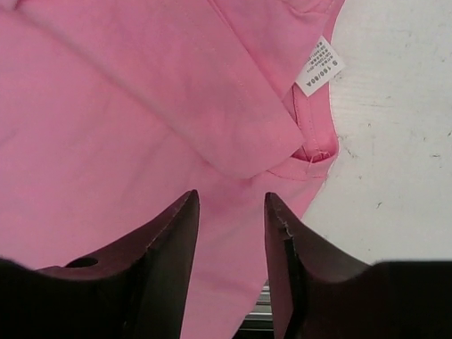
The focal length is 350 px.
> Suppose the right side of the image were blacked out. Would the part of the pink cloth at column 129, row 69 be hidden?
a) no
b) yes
a)
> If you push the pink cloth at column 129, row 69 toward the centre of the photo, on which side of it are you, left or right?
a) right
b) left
b)
